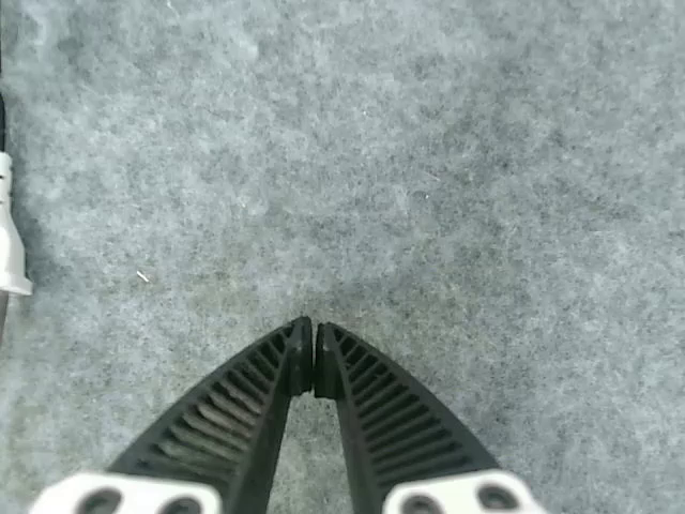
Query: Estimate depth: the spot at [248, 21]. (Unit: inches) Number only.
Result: 5.8
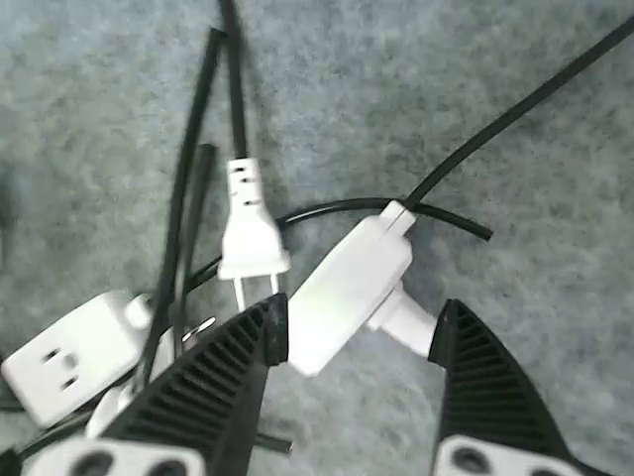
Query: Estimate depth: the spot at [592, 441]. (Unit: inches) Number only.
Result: 5.7
